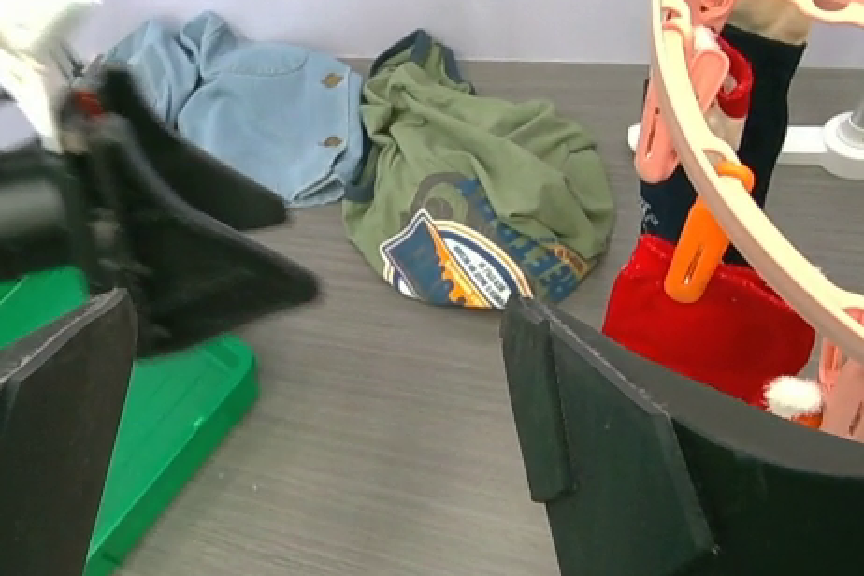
<question>How much left-right adjustment before the fingers are lined up with the orange clip at pixel (700, 245)?</question>
<answer>Right: 13.4 centimetres</answer>
<question>Do you know how far the fingertips are from the pink clip at pixel (859, 399)?</question>
<answer>About 18.6 centimetres</answer>
<question>How much more must the gripper move forward for its fingers to be level with the orange clip at pixel (700, 245)?</question>
<answer>About 8.0 centimetres</answer>
